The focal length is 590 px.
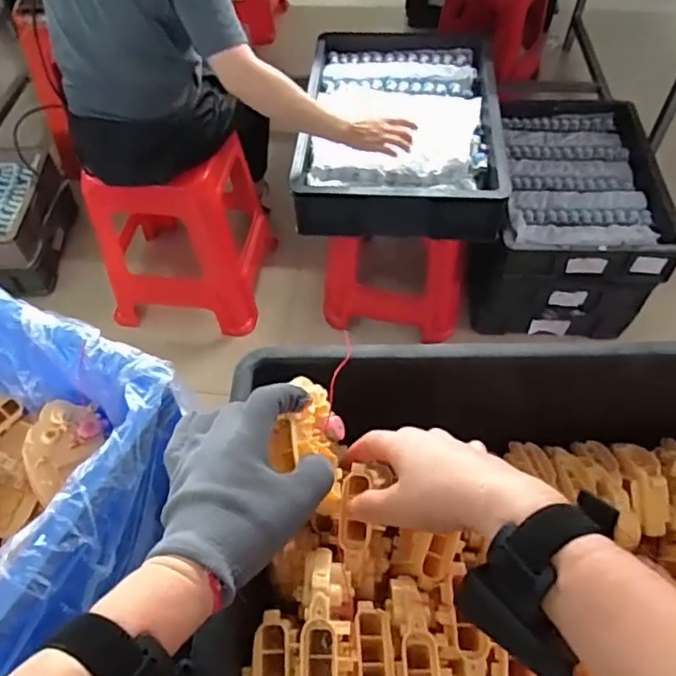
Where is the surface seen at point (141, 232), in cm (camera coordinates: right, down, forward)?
(-57.6, -30.8, 171.7)

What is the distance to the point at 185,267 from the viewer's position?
180.0 cm

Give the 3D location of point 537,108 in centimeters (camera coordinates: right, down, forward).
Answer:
(56.6, -65.2, 166.5)

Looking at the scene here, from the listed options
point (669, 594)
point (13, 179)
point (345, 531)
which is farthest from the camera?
point (13, 179)

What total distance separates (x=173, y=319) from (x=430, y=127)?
2.637 ft

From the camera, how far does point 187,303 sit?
152.5 centimetres

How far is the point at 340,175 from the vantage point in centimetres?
113.3

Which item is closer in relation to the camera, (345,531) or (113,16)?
(345,531)

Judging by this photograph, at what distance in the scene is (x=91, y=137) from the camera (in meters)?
1.192

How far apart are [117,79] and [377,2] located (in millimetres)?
1761

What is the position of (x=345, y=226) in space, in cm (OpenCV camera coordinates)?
(1.5, -22.0, 115.8)

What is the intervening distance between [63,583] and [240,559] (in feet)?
0.475

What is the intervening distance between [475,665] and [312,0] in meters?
2.703

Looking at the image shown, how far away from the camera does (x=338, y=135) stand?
3.480 ft

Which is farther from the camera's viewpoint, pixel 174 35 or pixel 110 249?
pixel 110 249

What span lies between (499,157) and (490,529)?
3.186 feet

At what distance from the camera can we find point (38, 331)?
1.556 feet

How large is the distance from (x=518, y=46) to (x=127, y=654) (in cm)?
221.9

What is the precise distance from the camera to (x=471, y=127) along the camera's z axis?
1167 mm

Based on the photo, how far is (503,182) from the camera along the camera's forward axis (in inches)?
41.93

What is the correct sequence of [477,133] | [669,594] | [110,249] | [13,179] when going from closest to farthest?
[669,594], [477,133], [110,249], [13,179]

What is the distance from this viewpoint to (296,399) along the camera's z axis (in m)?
0.397

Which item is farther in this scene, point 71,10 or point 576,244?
point 576,244
